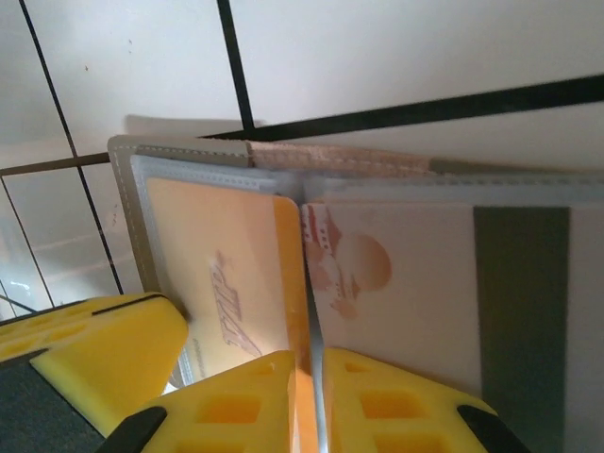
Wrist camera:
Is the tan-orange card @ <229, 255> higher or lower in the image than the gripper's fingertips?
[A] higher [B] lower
A
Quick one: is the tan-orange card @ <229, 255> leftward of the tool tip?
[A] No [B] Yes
B
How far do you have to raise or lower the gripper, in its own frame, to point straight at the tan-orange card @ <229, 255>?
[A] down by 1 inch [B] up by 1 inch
B
